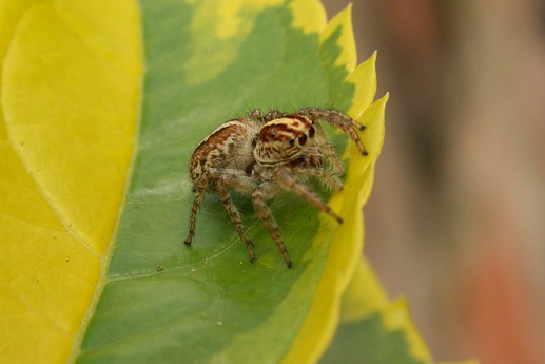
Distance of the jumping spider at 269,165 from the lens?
about 3.6 inches
